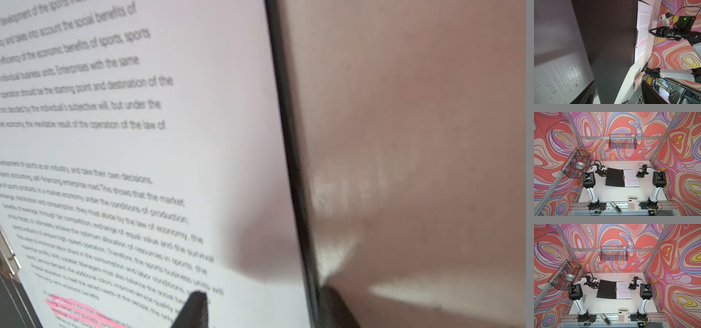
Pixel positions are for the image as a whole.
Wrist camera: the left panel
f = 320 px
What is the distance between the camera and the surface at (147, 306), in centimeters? Depth: 14.8 cm.
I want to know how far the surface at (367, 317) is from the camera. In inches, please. The depth is 3.8 in.
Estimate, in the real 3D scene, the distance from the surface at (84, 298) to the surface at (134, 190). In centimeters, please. About 9.7 cm apart.
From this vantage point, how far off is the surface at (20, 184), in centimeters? 15.8 cm from the camera.
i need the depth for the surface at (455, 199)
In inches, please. Somewhere near 2.7 in.
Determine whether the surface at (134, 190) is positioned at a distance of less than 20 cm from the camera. Yes.
